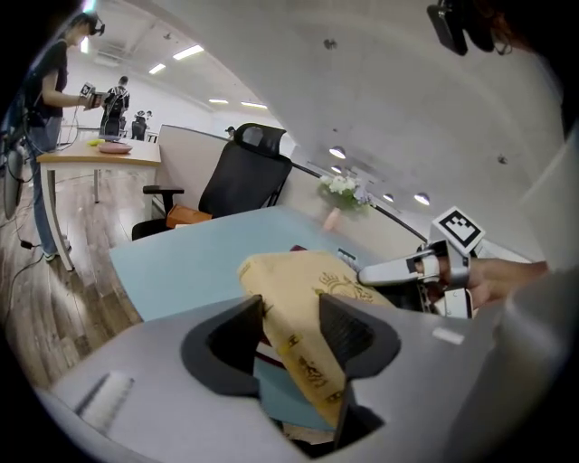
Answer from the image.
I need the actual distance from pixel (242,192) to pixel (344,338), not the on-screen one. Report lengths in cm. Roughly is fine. 75 centimeters
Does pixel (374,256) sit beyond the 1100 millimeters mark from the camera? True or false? false
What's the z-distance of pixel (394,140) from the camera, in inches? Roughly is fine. 122 inches
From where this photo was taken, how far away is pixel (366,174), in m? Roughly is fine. 5.79 meters
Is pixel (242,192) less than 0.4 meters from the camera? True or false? false
